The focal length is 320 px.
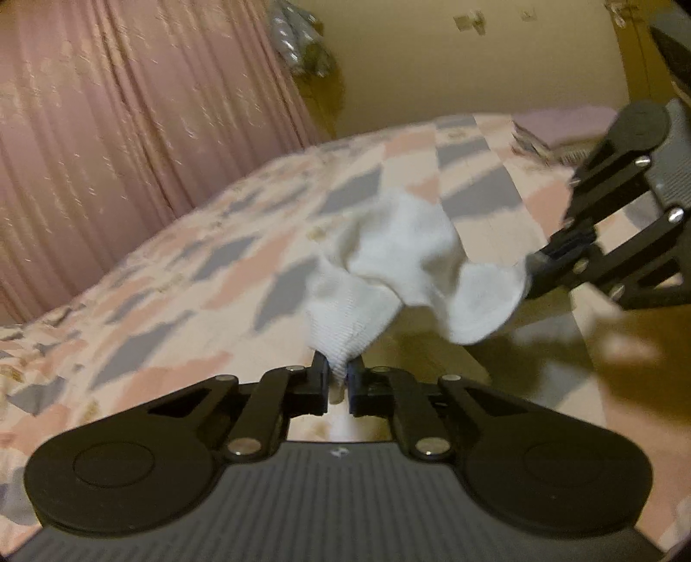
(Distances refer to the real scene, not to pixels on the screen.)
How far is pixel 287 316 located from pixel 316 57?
2.063 metres

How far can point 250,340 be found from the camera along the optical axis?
13.75 inches

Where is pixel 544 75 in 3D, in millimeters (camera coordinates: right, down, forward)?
(1100, -1075, 1221)

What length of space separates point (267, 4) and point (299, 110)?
0.940 metres

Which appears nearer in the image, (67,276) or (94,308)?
(94,308)

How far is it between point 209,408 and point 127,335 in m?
0.513

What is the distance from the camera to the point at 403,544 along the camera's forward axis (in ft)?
0.115

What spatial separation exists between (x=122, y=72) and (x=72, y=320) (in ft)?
4.666

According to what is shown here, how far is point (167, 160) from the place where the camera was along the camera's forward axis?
1.551m

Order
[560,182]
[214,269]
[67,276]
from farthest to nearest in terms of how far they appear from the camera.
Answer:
[67,276] → [214,269] → [560,182]

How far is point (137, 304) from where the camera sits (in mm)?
584

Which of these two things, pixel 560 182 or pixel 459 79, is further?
pixel 459 79

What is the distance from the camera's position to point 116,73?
120.2 cm

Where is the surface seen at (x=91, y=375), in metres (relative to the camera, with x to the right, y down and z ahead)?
(-0.392, 0.158, 0.379)

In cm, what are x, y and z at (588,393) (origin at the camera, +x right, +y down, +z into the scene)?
(15.5, 7.3, 14.6)

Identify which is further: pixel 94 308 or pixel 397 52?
pixel 397 52

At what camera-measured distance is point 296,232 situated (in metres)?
0.543

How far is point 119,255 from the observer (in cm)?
146.4

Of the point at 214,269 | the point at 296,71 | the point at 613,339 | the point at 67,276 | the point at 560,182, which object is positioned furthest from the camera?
the point at 296,71

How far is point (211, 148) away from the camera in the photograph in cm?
172.0

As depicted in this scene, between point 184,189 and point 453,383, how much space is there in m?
1.890

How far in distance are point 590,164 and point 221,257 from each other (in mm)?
609

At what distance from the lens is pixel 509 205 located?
1.224 ft
